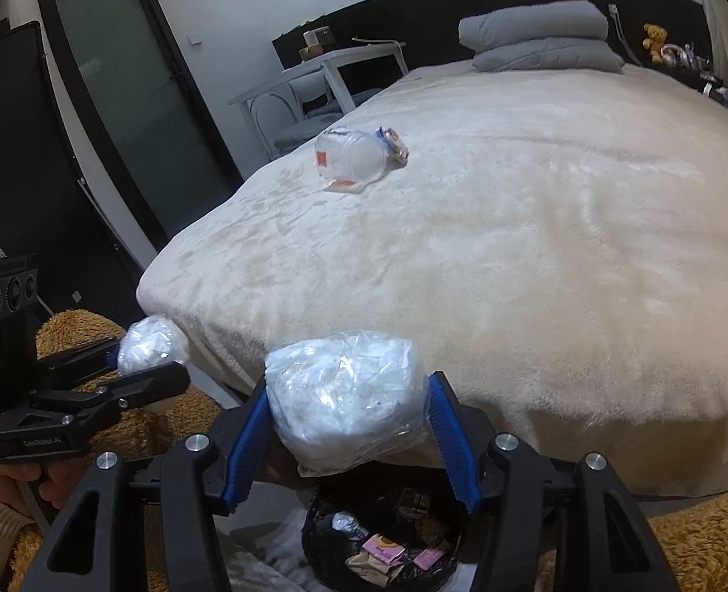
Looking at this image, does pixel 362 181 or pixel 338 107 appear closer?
pixel 362 181

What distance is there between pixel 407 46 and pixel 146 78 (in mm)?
1520

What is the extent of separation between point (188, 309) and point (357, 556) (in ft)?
1.582

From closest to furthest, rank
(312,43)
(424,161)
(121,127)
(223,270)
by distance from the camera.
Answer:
(223,270)
(424,161)
(121,127)
(312,43)

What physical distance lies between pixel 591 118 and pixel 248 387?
1.995 ft

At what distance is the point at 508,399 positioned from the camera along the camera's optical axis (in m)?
0.170

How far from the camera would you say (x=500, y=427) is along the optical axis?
178 millimetres

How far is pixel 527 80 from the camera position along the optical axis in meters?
0.701

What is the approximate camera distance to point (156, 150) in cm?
126.1

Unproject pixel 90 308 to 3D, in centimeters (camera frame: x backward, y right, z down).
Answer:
(-93.8, -108.7, 4.3)

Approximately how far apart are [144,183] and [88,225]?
438 millimetres

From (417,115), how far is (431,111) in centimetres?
3.0

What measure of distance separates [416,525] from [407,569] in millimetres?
84

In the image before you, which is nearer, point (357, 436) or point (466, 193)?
point (357, 436)

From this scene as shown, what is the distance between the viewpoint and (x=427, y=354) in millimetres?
197

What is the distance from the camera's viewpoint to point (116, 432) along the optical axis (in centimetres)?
20.3

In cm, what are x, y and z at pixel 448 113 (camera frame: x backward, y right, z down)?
(-52.1, 16.1, -34.1)

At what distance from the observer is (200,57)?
52.18 inches

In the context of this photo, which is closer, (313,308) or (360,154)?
(313,308)

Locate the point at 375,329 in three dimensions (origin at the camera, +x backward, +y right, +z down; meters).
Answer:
(-0.218, 0.008, 0.023)

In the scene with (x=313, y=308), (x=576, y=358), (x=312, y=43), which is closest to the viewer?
(x=576, y=358)

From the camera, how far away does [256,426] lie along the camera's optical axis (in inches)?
3.42

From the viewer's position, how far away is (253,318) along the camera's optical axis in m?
0.269
